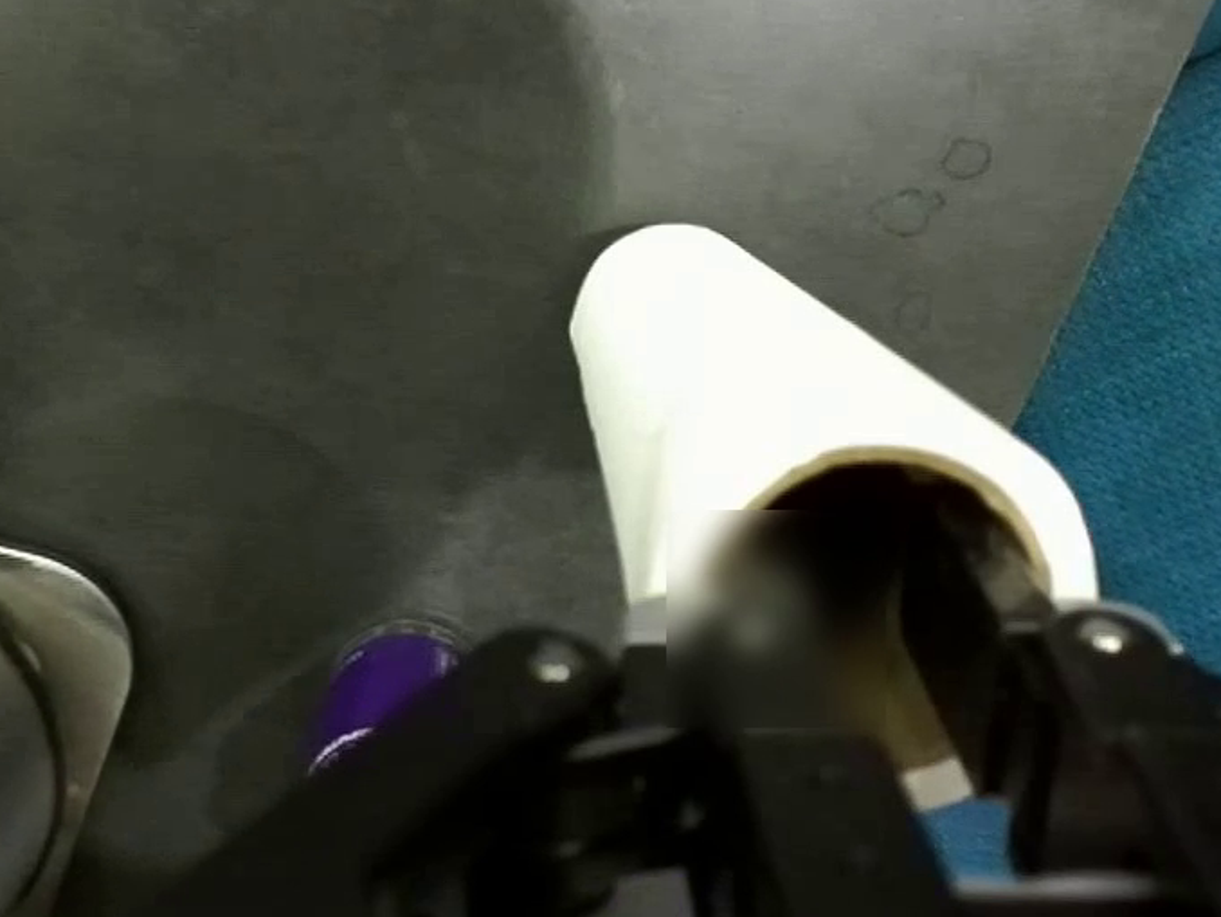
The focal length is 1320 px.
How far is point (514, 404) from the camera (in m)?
0.377
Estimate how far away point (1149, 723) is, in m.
0.107
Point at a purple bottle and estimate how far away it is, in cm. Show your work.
Pixel: (397, 658)
Endpoints: (313, 726), (441, 623)
Apparent span = sqrt((441 - 313)^2 + (726 - 623)^2) = 164 px
True span: about 5.0 cm
Depth = focal length * true span / apparent span = 1320 * 5.0 / 164 = 40.2 cm
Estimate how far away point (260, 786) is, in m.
0.413
